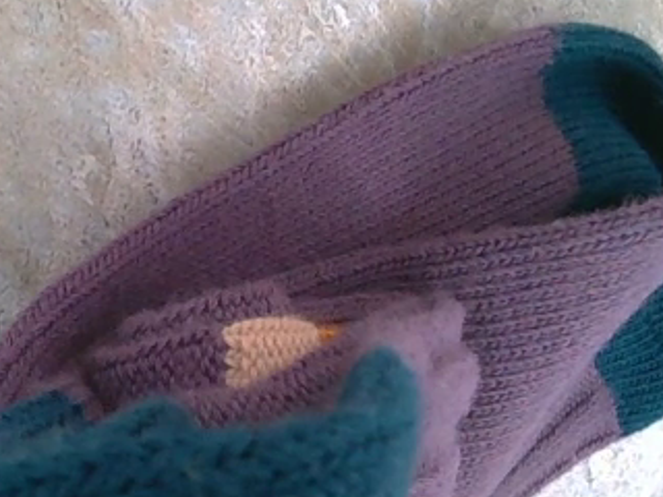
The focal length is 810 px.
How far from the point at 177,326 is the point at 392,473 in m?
0.034

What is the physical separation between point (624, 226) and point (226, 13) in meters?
0.058

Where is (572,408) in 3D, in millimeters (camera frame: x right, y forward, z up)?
(41, 146, -28)

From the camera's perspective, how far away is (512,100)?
0.127 metres

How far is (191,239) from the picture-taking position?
0.332 feet

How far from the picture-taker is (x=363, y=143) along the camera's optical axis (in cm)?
11.4

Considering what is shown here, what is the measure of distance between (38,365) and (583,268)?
2.79 inches

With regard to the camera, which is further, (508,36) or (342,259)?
(508,36)

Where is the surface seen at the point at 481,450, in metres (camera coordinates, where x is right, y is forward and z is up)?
(0.020, 0.115, -0.028)

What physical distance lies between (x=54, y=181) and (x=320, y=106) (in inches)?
1.54

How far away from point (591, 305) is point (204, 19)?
6.3cm

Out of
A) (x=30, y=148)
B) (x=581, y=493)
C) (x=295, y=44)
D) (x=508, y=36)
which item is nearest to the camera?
(x=30, y=148)

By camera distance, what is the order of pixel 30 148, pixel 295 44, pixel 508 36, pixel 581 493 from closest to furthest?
pixel 30 148 < pixel 295 44 < pixel 508 36 < pixel 581 493

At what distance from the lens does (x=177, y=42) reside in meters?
0.098

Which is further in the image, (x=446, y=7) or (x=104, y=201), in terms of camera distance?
(x=446, y=7)

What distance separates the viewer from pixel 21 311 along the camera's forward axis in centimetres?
9.2

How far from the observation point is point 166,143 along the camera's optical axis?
0.329 feet

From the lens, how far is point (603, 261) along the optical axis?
113 mm

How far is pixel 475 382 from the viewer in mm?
106

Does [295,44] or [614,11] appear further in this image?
[614,11]

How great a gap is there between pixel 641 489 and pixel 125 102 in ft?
0.517

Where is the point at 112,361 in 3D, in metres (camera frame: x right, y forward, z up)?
(-0.023, 0.085, -0.012)

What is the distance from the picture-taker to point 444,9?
0.124 meters
